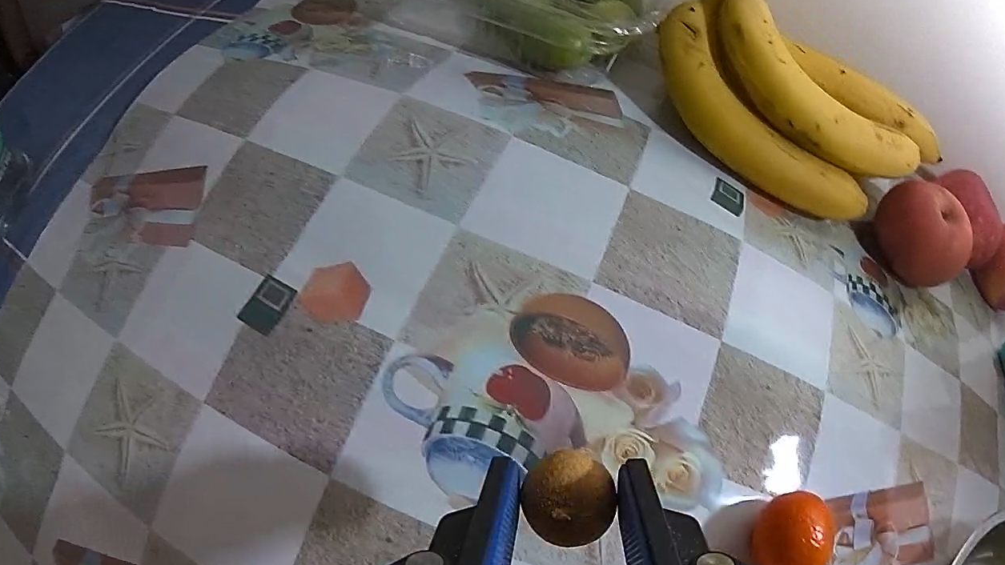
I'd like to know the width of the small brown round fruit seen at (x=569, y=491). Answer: 24 millimetres
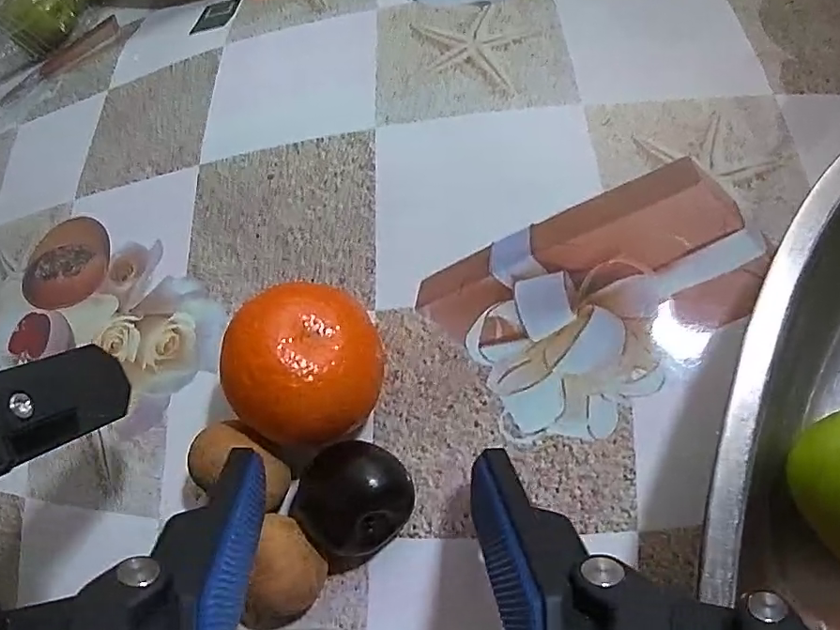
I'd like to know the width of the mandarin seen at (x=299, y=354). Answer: 39 millimetres
